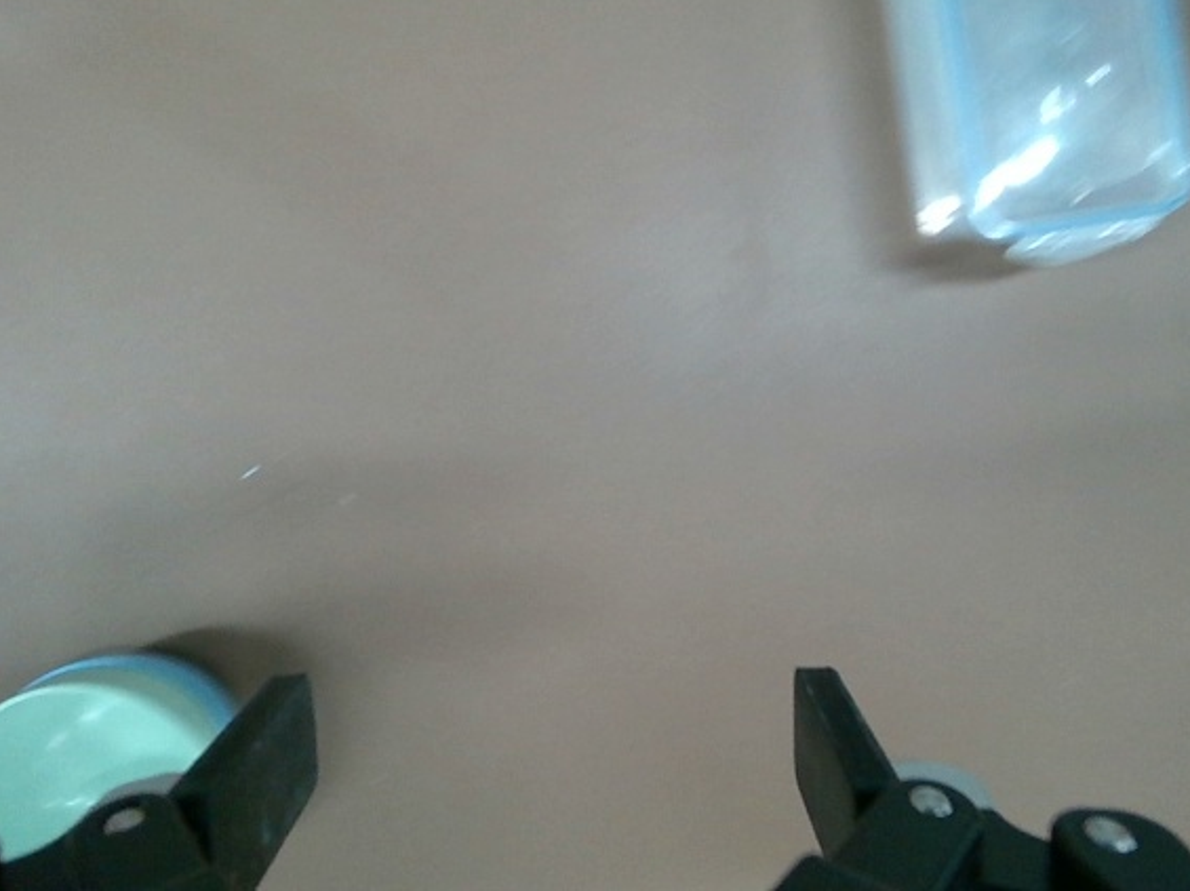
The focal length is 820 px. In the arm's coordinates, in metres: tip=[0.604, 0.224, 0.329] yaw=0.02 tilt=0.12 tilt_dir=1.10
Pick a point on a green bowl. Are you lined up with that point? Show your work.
Green bowl: pixel (53, 765)
Spot straight below the gripper: (557, 480)
Offset right in the picture ≈ -0.261 m
Offset up in the picture ≈ -0.135 m
Picture right, in the arm's axes = (cos(yaw), sin(yaw)) = (cos(0.02), sin(0.02)) = (1.000, 0.020)
Picture up, in the arm's axes = (-sin(yaw), cos(yaw)) = (-0.020, 1.000)
Move = offset right × picture right + offset up × picture up = -0.261 × (1.000, 0.020) + (-0.135) × (-0.020, 1.000) = (-0.258, -0.140) m
Goal = tip + move = (0.604, 0.224) + (-0.258, -0.140) = (0.346, 0.084) m
Distance to move = √((-0.258)² + (-0.140)²) = 0.294 m
Lined up (within 0.02 m)? 0.294 ≥ 0.02, so no
